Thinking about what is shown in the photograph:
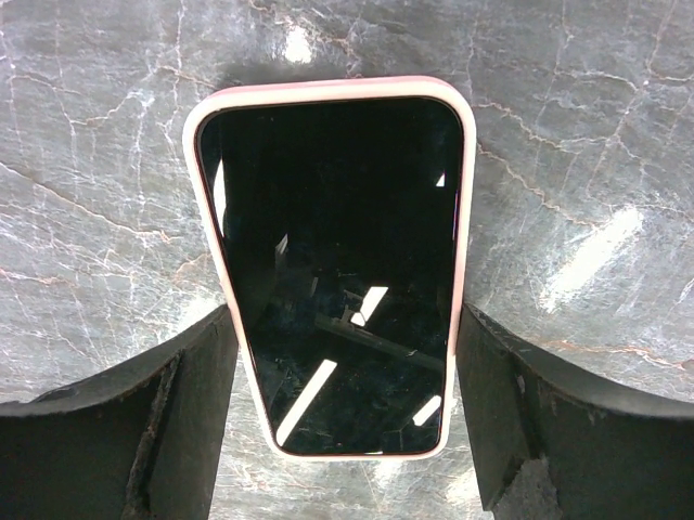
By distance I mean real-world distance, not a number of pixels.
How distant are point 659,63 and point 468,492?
0.200m

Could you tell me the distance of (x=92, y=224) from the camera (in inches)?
5.47

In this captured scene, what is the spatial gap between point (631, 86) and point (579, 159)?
2.1 cm

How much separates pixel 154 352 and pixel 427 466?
15.2cm

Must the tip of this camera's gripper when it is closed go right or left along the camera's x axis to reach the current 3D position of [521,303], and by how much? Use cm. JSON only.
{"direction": "right", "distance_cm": 6.0}

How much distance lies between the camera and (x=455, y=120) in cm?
10.8

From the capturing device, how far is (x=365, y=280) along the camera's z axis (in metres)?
0.135

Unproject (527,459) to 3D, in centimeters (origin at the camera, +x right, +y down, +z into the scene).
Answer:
(3.6, 4.1, 8.6)

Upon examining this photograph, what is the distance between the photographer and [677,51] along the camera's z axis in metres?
0.104

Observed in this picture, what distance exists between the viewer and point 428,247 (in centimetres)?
12.8

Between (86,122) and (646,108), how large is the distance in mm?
155

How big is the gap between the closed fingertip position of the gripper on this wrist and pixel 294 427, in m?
0.060

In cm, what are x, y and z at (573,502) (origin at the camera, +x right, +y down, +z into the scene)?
(3.8, 4.1, 7.2)

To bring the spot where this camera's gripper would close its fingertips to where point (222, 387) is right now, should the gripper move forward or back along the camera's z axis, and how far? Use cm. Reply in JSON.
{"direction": "back", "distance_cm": 2.4}

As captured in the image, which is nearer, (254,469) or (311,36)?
(311,36)

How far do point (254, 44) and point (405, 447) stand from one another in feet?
0.521

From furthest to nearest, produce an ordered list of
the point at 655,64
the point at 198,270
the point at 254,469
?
the point at 254,469, the point at 198,270, the point at 655,64

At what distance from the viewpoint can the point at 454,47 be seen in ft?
0.348

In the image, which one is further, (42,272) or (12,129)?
(42,272)

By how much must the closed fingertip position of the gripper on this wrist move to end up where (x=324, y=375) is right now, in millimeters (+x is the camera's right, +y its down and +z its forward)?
(-9, 24, 8)

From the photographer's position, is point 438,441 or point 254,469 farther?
point 254,469

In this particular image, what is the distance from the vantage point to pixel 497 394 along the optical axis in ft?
0.340

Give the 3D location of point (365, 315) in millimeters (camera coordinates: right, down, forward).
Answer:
(4, 18, 142)

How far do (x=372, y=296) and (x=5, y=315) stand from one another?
14.4 cm

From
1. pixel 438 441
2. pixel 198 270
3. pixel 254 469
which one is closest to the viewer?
pixel 198 270

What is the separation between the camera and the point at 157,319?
0.160 meters

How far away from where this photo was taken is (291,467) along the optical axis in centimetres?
20.9
